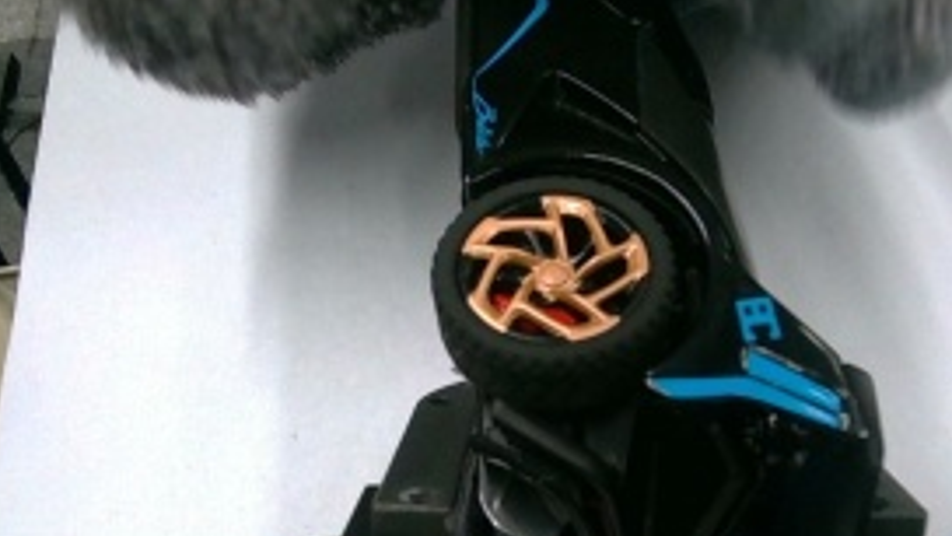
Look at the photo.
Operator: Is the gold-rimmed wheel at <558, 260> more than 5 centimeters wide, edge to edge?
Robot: No
